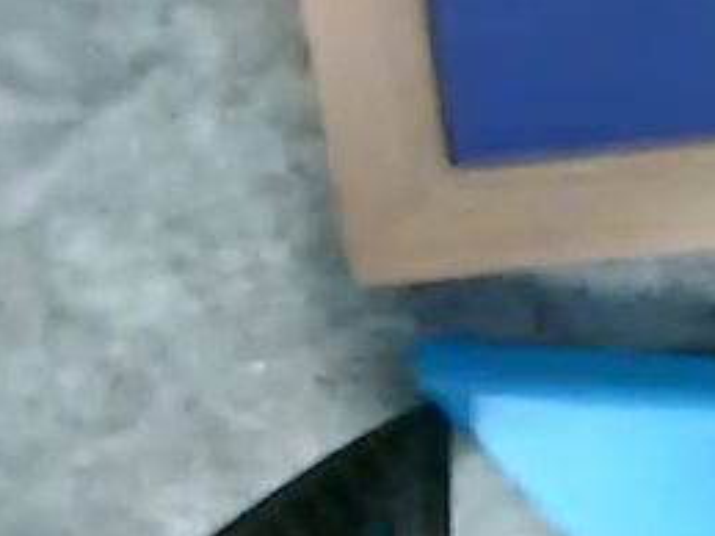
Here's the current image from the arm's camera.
**Question:** What's the depth to the light blue triangle located at [647, 476]?
**Answer:** About 0.114 m

**Question:** What's the depth to pixel [144, 250]?
**Answer:** About 0.117 m

**Question:** What's the depth to pixel [249, 147]?
**Answer:** About 0.112 m

**Question:** What's the depth to pixel [594, 153]?
**Answer:** About 0.101 m

**Question:** What's the depth to pixel [368, 371]?
**Answer:** About 0.120 m

**Question:** What's the depth to pixel [683, 457]?
**Answer:** About 0.112 m

